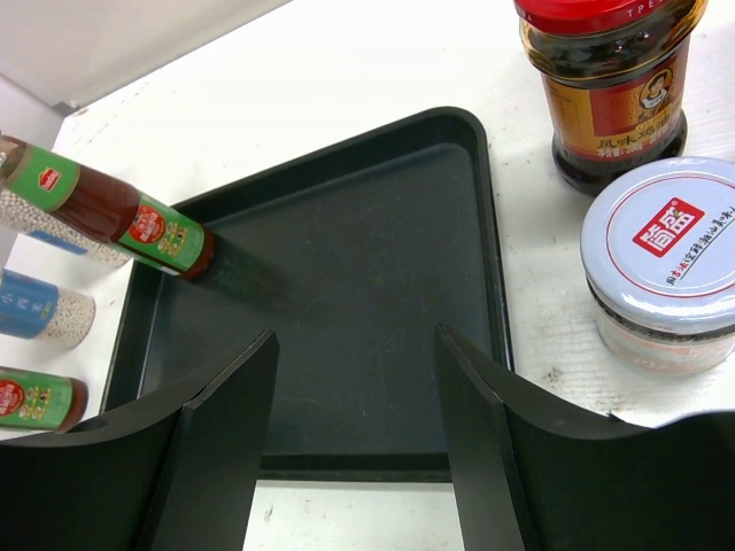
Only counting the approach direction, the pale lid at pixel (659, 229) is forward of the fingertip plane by 2.9 cm.
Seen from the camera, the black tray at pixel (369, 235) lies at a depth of 33.3 cm.
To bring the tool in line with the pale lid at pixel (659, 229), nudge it right.
